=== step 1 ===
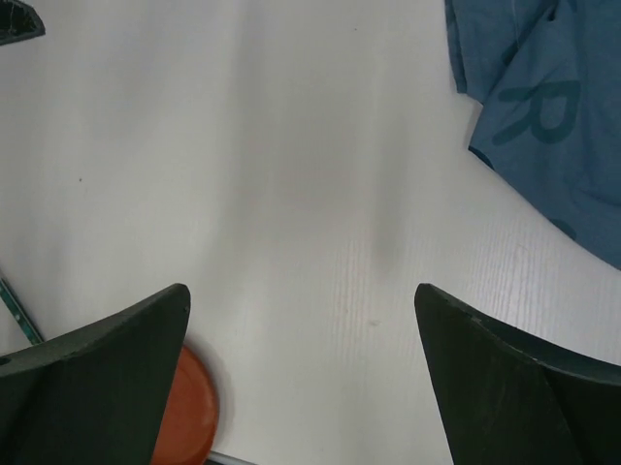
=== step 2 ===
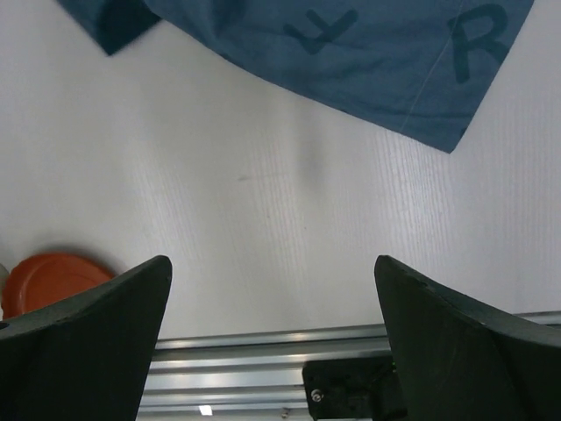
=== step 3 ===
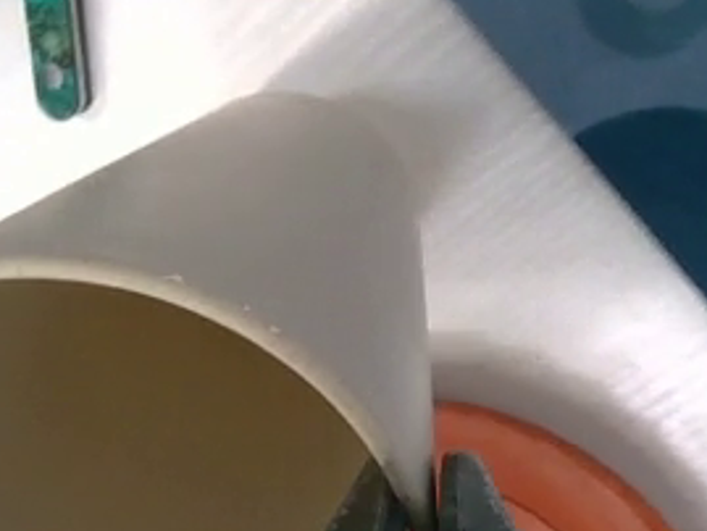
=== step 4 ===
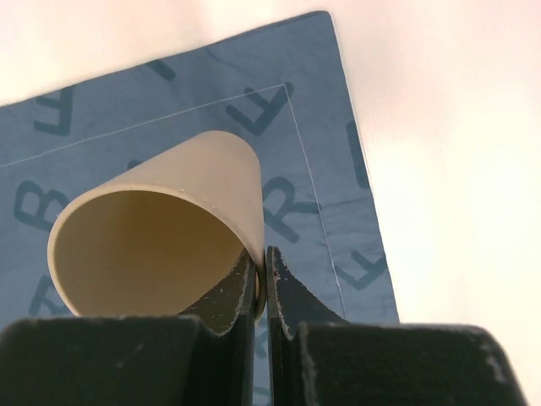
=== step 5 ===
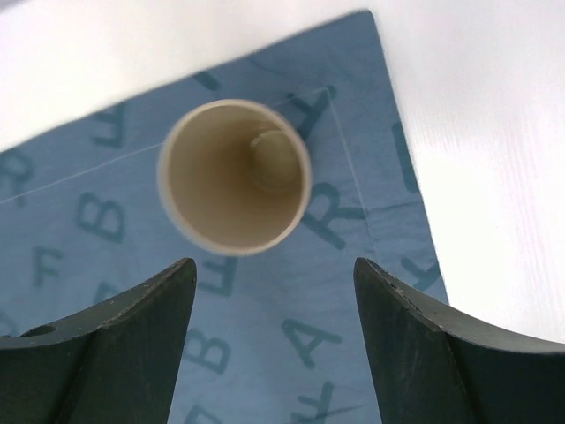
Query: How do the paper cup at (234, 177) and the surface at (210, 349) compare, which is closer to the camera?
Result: The paper cup at (234, 177)
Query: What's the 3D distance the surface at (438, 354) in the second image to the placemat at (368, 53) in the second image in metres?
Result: Approximately 0.270 m
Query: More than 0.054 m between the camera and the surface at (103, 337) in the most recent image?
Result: Yes
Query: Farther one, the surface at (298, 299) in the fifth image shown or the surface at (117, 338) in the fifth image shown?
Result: The surface at (298, 299) in the fifth image shown
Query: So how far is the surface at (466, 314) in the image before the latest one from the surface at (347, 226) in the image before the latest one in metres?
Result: Approximately 0.151 m
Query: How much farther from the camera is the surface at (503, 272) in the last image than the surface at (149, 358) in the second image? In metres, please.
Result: 0.183 m
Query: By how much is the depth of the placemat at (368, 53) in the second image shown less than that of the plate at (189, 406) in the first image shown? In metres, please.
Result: 0.128 m
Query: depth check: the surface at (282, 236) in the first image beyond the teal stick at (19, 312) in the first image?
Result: No
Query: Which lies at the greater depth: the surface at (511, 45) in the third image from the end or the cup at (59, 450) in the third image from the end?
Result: The surface at (511, 45) in the third image from the end
